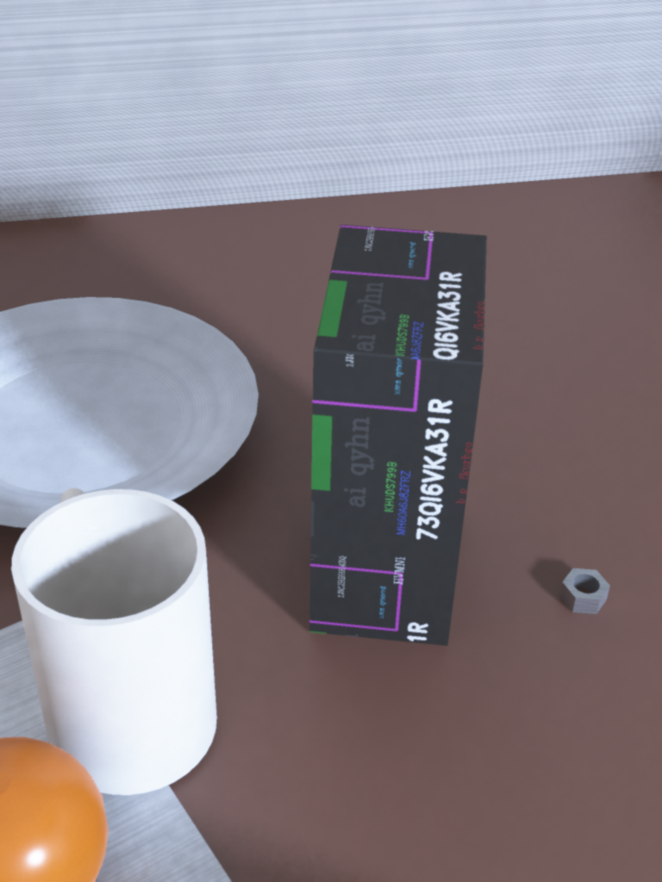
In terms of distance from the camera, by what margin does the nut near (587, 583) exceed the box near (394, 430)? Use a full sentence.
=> Relative to the camera, the nut near (587, 583) is deeper than the box near (394, 430) by 10.5 centimetres.
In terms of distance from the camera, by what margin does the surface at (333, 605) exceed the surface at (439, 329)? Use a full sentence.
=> Relative to the camera, the surface at (333, 605) is deeper than the surface at (439, 329) by 7.8 centimetres.
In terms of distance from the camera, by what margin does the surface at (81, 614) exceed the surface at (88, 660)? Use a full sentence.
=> Relative to the camera, the surface at (81, 614) is deeper than the surface at (88, 660) by 7.3 centimetres.
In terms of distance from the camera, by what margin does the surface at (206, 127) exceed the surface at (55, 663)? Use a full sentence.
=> Relative to the camera, the surface at (206, 127) is deeper than the surface at (55, 663) by 37.8 centimetres.
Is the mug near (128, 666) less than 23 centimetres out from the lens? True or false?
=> false
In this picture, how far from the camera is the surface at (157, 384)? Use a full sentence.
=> The surface at (157, 384) lies at roughly 69.2 centimetres from the camera.
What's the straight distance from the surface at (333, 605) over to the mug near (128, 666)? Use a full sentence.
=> The direct distance between the surface at (333, 605) and the mug near (128, 666) works out to 13.0 centimetres.
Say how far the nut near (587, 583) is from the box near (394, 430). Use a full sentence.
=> Taking depth into account, the nut near (587, 583) and the box near (394, 430) are 16.1 centimetres apart.
